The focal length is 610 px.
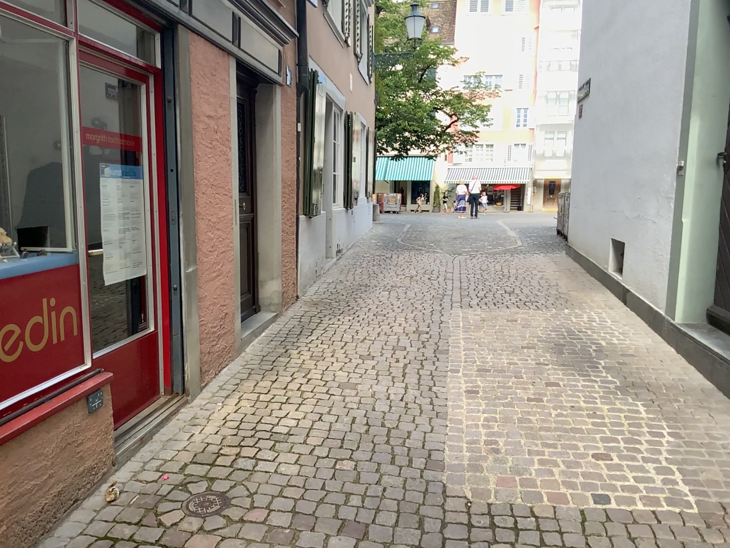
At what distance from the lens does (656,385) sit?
3.89 metres

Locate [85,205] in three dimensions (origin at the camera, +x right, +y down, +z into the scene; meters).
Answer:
(-1.22, -0.31, 2.70)

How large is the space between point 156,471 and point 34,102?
2200 millimetres

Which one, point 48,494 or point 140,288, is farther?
point 140,288

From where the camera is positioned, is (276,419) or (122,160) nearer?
(122,160)

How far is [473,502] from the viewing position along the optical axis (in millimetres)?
2609

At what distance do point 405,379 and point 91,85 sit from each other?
2611mm

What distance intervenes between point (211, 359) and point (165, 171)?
1251 millimetres

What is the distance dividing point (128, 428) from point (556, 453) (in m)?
2.16

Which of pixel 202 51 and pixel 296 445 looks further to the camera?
pixel 202 51

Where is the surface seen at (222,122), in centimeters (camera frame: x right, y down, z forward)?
(-88, -98, 391)

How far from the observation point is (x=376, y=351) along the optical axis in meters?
4.59

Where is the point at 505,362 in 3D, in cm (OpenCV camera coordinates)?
(105, 63, 435)

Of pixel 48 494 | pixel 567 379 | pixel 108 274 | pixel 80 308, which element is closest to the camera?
pixel 48 494

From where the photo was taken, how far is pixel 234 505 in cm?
252

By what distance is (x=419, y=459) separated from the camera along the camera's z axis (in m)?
2.97

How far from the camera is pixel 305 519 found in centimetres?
243

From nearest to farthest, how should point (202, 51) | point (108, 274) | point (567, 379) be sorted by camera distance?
1. point (108, 274)
2. point (202, 51)
3. point (567, 379)

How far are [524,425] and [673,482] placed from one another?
2.62 feet

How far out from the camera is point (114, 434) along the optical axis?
281 centimetres

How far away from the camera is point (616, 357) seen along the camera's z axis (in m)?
4.48

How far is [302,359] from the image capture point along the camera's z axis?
14.3 ft

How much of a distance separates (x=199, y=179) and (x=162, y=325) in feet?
2.96
